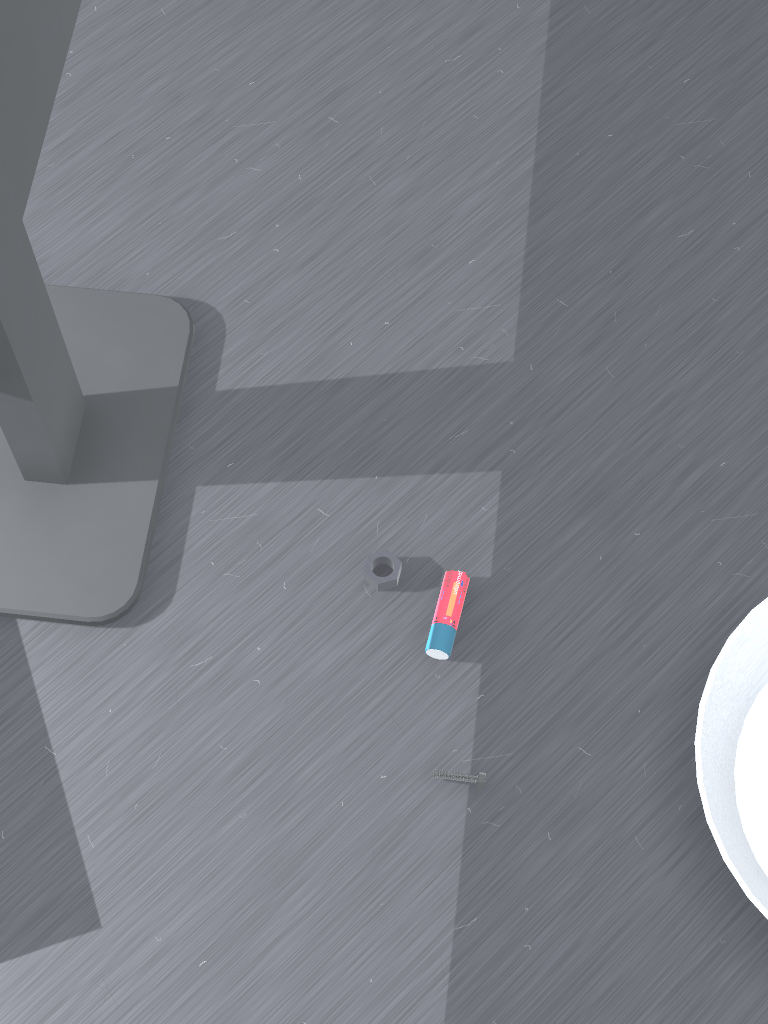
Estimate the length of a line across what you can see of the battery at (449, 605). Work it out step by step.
Physical size ≈ 5.2 cm
Edges: (436, 658), (459, 570)
Size in pixels = sqrt((459 - 436)^2 + (658 - 570)^2) = 91 px
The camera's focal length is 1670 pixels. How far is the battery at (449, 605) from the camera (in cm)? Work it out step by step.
Distance from the camera = focal length * physical size / size in pixels = 1670 * 5.2 / 91 = 95.4 cm
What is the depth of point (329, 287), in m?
1.040
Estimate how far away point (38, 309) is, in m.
0.877
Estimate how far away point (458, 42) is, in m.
1.128
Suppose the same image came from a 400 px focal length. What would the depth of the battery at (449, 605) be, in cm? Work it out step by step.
Distance from the camera = focal length * physical size / size in pixels = 400 * 5.2 / 91 = 22.9 cm
